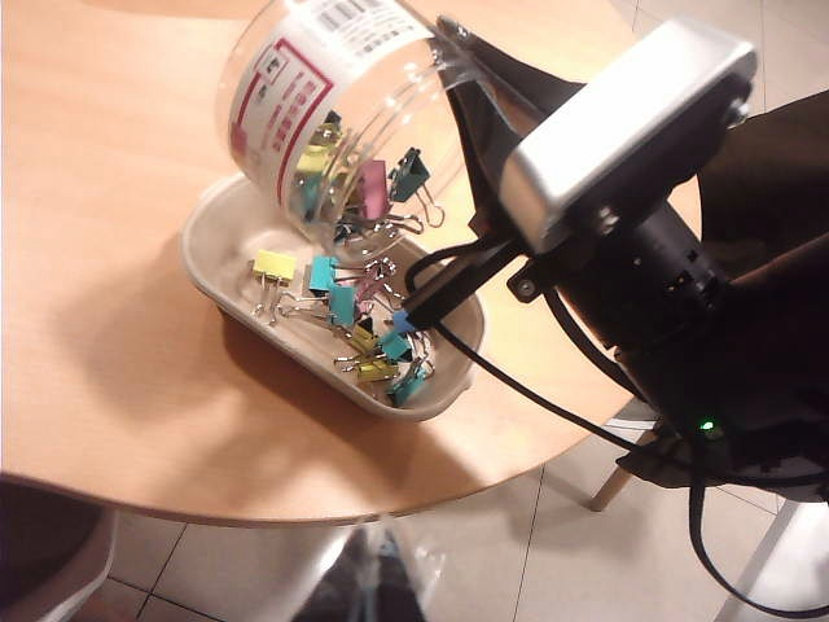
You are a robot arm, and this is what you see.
(1) tcp to the yellow clip at pixel (277, 266) along the approach axis, how far
a. 28.2 cm b. 16.4 cm c. 9.6 cm d. 5.6 cm
Solution: a
(2) In which direction and by how much should the end effector translate sideways to align with the yellow clip at pixel (277, 266)?
a. left: 8.9 cm b. right: 8.9 cm
Solution: a
